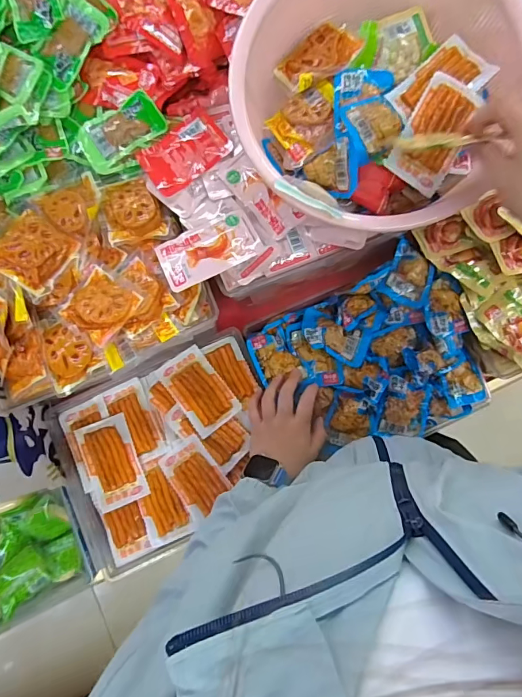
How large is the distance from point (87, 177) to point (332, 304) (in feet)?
1.27

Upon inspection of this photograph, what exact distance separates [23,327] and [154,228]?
0.20 meters

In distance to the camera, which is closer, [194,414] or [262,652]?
[262,652]

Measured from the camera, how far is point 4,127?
0.51 m

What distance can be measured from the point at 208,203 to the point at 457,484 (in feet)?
1.46

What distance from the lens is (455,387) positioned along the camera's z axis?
0.63m

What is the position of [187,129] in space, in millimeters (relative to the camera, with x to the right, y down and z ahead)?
(-99, -294, 568)

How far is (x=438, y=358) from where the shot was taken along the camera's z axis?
61.1 centimetres

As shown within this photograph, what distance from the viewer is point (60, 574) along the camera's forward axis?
24.50 inches

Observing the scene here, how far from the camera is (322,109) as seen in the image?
0.50m

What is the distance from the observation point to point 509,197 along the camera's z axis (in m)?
0.38

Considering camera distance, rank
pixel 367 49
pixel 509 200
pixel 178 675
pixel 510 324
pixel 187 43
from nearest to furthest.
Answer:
pixel 178 675, pixel 509 200, pixel 367 49, pixel 187 43, pixel 510 324

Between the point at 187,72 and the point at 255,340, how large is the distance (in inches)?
14.65

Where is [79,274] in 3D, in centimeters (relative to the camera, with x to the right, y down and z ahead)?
(-23.7, -9.7, 55.9)

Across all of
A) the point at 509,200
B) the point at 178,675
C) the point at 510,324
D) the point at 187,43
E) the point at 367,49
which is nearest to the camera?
the point at 178,675

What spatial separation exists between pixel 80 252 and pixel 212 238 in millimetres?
175

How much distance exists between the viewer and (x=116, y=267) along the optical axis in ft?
1.83

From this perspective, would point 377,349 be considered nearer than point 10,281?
No

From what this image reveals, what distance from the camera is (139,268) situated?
0.56 meters

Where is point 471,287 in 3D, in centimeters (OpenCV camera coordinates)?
(29.3, -8.6, 59.6)

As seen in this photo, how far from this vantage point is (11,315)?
0.51 metres

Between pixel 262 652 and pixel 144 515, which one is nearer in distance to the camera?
pixel 262 652

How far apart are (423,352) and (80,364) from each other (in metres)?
0.45
